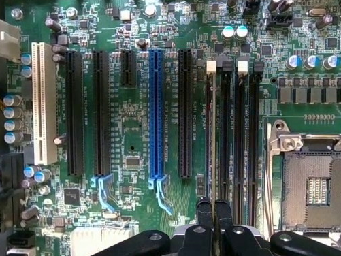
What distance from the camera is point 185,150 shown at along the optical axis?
0.192 m

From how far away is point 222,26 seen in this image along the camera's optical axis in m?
0.189

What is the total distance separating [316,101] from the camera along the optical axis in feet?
0.581

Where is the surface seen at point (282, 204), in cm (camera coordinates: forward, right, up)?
(18.8, 8.1, -5.5)

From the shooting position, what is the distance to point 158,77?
187mm

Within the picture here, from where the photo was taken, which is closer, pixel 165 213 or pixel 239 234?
pixel 239 234

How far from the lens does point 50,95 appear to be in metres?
0.197

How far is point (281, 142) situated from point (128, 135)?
109mm

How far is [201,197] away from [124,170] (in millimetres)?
61

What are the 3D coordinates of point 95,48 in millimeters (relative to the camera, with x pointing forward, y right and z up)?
(201, -55, 58)

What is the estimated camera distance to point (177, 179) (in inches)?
7.80

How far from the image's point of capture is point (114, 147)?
0.203 m

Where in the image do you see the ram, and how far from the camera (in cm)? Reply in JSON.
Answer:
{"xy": [210, 132], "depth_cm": 19.2}

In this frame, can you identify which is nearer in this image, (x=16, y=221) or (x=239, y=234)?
(x=239, y=234)

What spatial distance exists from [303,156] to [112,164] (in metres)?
0.140

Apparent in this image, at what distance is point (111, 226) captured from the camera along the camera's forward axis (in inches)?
7.86

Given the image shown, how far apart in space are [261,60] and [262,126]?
4.7 centimetres

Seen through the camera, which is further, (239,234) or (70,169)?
(70,169)
